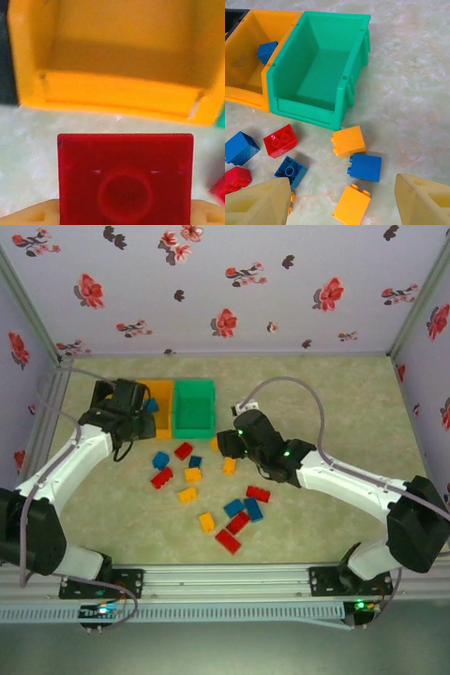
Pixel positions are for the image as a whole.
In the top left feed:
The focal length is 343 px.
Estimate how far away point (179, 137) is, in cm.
8.1
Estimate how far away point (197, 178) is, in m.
0.238
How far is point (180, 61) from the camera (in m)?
0.246
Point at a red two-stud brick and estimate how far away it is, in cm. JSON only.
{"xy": [125, 205], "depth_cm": 8.4}
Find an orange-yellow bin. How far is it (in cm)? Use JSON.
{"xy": [129, 22], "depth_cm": 24.8}
